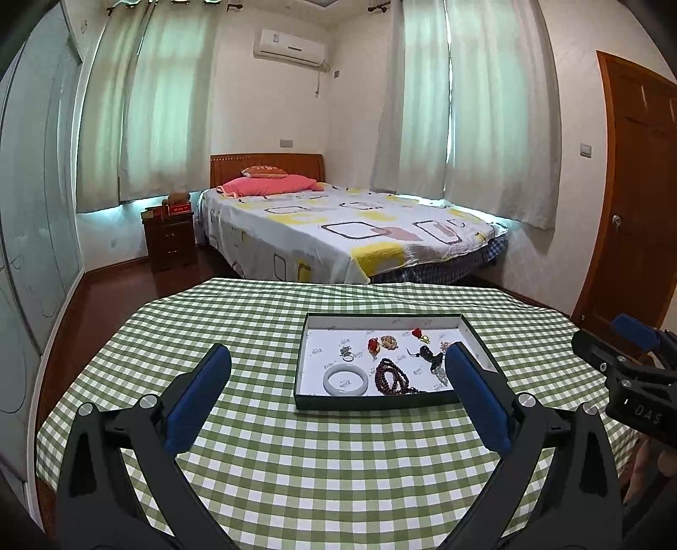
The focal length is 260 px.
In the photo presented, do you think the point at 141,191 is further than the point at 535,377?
Yes

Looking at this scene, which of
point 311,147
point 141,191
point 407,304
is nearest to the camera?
point 407,304

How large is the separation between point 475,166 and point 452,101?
1.887ft

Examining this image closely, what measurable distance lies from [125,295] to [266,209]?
131.0 centimetres

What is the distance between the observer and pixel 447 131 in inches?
66.82

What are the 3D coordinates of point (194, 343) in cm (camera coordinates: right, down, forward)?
(-27.9, 13.5, 43.6)

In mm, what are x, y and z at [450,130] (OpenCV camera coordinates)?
(872, -1119, 1685)

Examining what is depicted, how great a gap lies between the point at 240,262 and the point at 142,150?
1.514 m

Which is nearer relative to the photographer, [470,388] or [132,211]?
[470,388]

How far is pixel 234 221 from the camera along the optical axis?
1441 mm

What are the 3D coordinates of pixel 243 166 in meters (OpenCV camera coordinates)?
(-0.957, -1.071, 2.341)

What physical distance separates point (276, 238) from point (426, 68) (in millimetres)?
1900

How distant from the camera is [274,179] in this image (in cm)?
220.6

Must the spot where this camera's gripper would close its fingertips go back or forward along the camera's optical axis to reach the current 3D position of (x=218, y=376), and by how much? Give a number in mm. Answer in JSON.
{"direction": "back", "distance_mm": 35}

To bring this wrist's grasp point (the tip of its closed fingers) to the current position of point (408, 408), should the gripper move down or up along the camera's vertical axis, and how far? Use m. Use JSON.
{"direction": "down", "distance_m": 0.160}

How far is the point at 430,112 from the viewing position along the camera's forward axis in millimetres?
1689

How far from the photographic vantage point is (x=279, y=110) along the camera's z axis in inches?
94.78

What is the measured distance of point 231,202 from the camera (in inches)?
67.71

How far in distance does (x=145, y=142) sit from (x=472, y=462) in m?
2.666

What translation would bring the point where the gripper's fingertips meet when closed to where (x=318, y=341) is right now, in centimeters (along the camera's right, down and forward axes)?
(-3.8, 9.1, 34.4)

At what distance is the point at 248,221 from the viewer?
128.0 centimetres

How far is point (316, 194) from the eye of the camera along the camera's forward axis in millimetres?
2126

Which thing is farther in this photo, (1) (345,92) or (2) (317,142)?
(2) (317,142)

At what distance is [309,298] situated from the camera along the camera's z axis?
0.626 metres

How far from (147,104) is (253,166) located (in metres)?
1.252

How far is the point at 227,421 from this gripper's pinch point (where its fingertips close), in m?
0.278

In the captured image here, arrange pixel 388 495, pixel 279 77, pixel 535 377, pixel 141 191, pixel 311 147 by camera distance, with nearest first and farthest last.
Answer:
pixel 388 495
pixel 535 377
pixel 141 191
pixel 279 77
pixel 311 147
